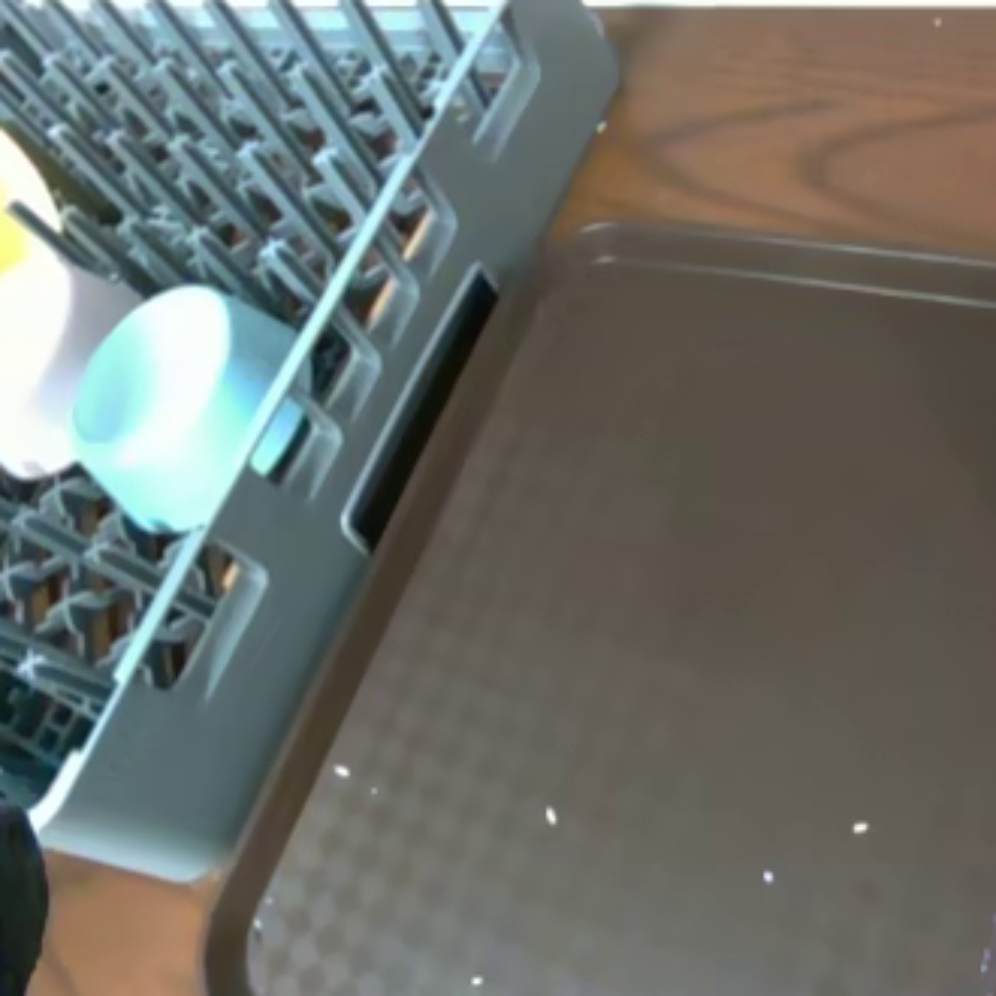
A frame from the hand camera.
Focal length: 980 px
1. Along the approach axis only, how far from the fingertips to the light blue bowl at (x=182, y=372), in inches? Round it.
13 inches
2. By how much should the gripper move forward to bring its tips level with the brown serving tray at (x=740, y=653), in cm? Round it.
26 centimetres
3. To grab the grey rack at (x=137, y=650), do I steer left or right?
left
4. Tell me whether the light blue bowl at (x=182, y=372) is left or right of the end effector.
left
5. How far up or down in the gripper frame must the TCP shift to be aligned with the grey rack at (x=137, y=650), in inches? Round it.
5 inches down
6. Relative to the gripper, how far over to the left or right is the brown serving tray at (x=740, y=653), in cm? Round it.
9 centimetres right
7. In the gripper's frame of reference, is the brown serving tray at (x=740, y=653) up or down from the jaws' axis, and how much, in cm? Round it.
13 centimetres down
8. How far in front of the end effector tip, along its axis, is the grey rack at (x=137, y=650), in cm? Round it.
25 centimetres
